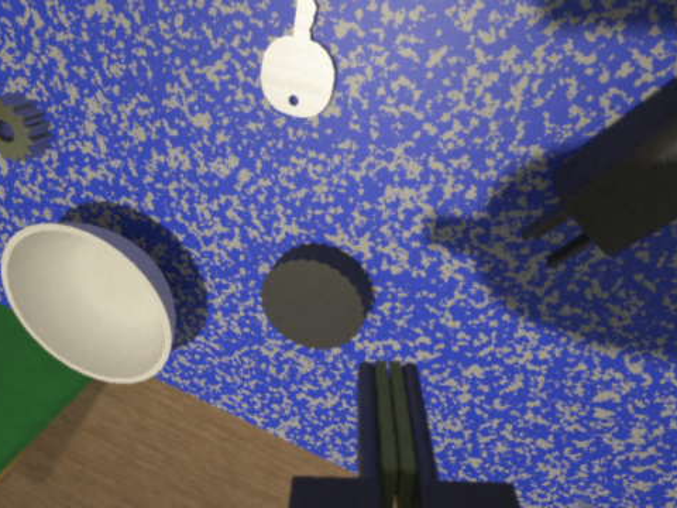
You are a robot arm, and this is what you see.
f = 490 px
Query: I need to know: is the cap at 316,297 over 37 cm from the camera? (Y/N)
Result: N
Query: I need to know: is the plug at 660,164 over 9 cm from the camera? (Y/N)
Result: Y
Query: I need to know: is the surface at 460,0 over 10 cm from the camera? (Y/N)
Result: Y
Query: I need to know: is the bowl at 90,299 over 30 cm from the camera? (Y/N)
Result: N
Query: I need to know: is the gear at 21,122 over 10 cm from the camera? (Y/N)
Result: Y
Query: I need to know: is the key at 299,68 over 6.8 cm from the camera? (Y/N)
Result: Y
